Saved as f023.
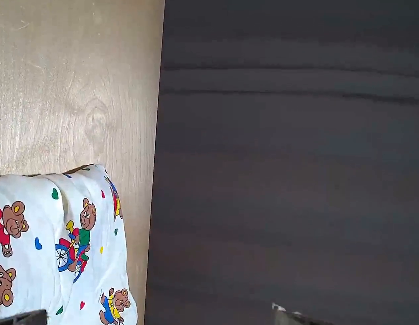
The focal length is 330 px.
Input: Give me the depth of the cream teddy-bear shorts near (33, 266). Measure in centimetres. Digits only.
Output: 20.4
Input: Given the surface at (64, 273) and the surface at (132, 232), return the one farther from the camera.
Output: surface at (132, 232)
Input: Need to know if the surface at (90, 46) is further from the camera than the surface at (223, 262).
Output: no
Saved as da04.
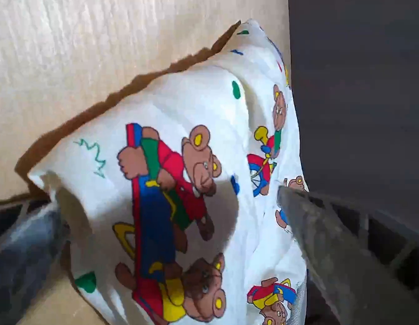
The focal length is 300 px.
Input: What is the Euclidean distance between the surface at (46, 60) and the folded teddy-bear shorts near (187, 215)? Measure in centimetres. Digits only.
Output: 7.6
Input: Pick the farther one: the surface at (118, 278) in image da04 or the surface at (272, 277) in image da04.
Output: surface at (272, 277) in image da04
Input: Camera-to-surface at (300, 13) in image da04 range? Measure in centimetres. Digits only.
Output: 80.6
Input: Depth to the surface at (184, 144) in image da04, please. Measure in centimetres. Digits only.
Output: 11.9
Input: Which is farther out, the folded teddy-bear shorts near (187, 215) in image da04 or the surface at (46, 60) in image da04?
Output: folded teddy-bear shorts near (187, 215) in image da04
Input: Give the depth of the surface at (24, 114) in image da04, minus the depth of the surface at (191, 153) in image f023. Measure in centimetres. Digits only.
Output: -95.7
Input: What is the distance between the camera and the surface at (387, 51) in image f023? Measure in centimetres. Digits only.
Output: 93.6
